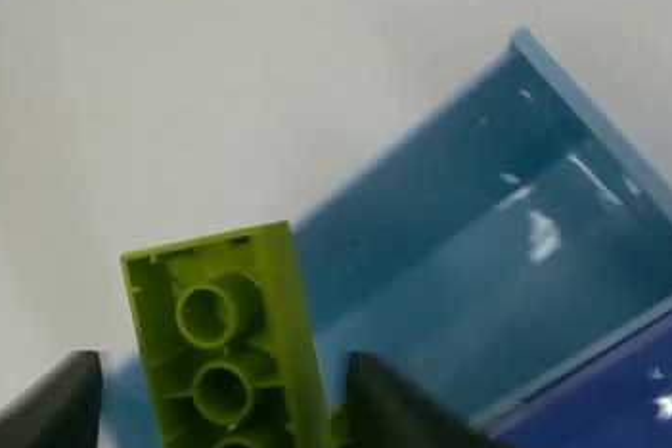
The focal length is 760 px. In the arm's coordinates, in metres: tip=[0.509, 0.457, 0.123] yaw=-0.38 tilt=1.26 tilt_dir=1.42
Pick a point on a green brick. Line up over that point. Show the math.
Green brick: at (217, 303)
Spot straight below the gripper: (223, 369)
Offset right in the image: about 0.007 m
Offset up in the image: about 0.008 m
Image right, in the arm's axes = (cos(yaw), sin(yaw)) = (cos(-0.38), sin(-0.38)) = (0.929, -0.371)
Image up, in the arm's axes = (-sin(yaw), cos(yaw)) = (0.371, 0.929)
Move = offset right * image right + offset up * image up = 0.007 * (0.929, -0.371) + 0.008 * (0.371, 0.929) = (0.009, 0.005) m
Target = tip + move = (0.509, 0.457) + (0.009, 0.005) = (0.518, 0.462) m
Length of the move = sqrt(0.009^2 + 0.005^2) = 0.010 m
Lined up before the move (within 0.02 m)? 0.010 < 0.02, so yes
